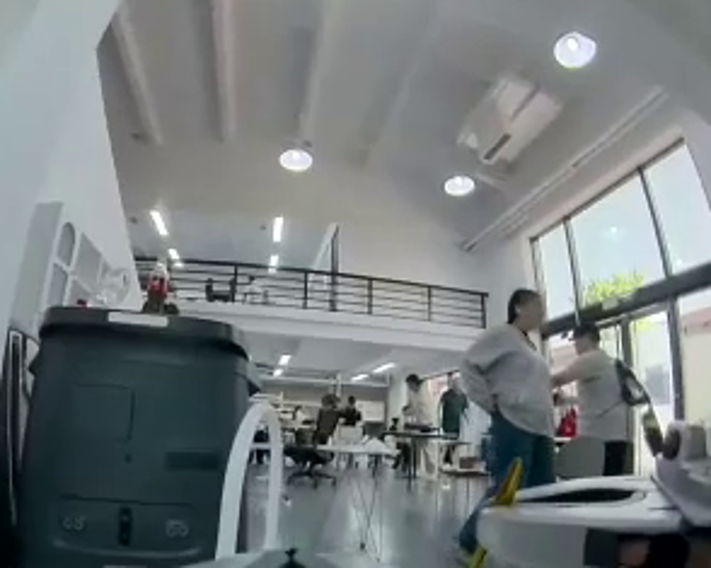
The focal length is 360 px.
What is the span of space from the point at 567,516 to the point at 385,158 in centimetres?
636.4

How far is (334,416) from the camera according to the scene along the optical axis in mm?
3861

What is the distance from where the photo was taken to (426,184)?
21.607ft

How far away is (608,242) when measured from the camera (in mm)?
4826

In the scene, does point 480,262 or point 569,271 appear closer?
point 569,271

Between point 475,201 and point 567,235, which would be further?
point 475,201

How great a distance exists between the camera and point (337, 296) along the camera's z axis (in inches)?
237.58

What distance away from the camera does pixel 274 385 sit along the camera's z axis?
622.5 centimetres

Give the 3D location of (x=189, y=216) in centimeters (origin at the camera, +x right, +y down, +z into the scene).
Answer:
(-273.8, -124.5, 588.0)

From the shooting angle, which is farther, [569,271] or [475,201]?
[475,201]

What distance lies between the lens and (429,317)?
20.224 ft

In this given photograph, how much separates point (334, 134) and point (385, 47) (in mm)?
1621

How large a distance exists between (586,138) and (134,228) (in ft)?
22.480

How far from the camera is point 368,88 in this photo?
507.6 centimetres

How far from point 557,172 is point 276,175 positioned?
4.162 metres

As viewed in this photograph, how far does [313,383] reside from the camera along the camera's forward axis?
6355 millimetres

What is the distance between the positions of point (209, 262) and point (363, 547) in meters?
5.200

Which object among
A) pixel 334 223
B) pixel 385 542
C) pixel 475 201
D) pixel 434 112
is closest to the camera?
pixel 385 542

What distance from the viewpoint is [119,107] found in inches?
185.06

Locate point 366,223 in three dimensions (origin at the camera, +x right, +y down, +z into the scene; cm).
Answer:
(19.2, -102.6, 638.4)

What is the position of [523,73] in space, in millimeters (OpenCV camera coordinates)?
(2128, -2672, 4427)

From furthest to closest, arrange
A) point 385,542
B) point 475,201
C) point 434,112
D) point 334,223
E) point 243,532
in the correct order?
point 475,201 > point 334,223 > point 434,112 > point 385,542 > point 243,532

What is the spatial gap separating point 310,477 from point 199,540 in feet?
12.693
